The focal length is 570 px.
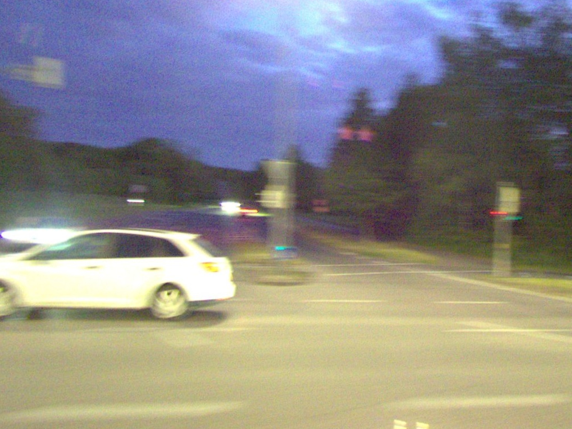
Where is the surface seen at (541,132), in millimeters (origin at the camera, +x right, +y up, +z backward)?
(15233, 4755, -32551)

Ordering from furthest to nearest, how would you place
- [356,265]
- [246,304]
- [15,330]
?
[356,265] → [246,304] → [15,330]

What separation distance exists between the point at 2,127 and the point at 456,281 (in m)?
47.6

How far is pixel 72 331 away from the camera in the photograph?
8140 millimetres

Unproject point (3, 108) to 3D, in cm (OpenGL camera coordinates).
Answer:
(-2363, 856, -5206)

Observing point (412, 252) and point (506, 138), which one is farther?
point (412, 252)

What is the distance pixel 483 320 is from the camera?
380 inches

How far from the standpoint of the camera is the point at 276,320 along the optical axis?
9.29 metres

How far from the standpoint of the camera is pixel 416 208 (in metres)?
42.6

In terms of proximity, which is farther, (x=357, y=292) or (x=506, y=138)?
(x=506, y=138)

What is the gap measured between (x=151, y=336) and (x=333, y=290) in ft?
23.9

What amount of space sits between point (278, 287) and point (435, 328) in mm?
6783

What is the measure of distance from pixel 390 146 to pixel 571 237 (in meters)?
19.0

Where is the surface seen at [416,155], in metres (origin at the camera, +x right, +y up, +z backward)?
(8.26, 3.62, -35.32)

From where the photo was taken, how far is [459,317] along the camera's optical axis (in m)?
9.84

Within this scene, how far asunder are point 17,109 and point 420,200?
115 ft

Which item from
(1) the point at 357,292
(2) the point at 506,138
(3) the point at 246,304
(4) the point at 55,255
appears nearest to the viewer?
(4) the point at 55,255

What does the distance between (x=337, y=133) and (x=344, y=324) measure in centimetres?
3006

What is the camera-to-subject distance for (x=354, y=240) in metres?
42.6

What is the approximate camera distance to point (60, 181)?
56858 millimetres

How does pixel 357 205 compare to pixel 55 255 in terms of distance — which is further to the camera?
pixel 357 205

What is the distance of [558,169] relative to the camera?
26.8 meters

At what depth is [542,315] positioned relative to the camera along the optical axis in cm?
1026
